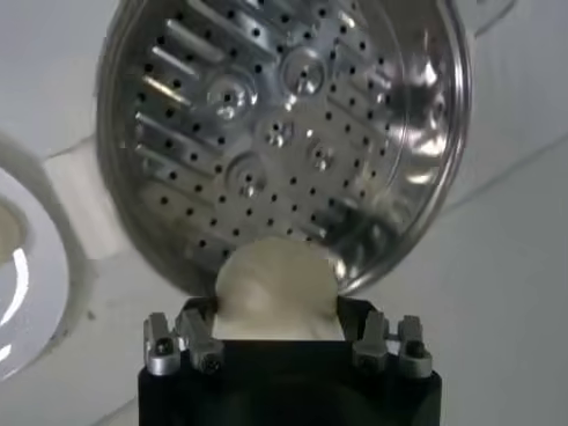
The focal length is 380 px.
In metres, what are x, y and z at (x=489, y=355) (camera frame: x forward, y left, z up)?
(0.805, -0.419, -0.292)

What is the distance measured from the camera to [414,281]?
665 mm

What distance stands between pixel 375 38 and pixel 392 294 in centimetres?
43.5

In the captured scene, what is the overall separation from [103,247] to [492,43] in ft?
2.035

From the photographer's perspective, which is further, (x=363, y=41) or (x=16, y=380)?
(x=16, y=380)

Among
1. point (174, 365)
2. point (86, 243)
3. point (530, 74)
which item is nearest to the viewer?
point (174, 365)

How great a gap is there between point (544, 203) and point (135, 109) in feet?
2.428

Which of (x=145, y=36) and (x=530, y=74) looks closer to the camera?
(x=145, y=36)

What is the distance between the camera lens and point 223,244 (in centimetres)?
35.2

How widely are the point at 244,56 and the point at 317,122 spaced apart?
0.088 meters

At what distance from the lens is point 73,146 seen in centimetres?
41.1

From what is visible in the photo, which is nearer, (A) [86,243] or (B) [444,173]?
(B) [444,173]

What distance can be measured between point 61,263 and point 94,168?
11.7 centimetres

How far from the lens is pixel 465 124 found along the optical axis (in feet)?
1.095

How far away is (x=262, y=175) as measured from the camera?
13.77 inches

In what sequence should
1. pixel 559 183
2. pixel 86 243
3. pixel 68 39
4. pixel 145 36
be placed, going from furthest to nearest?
pixel 559 183 → pixel 86 243 → pixel 68 39 → pixel 145 36

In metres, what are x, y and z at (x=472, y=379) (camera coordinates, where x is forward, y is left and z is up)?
(0.807, -0.386, -0.341)

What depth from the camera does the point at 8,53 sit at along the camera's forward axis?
1.199 feet

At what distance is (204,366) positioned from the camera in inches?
5.57

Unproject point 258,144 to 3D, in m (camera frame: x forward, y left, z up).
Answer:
(0.341, 0.023, 0.061)

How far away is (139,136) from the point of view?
30.1cm

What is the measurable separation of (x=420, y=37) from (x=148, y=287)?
0.413 m

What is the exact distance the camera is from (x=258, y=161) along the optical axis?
345 millimetres
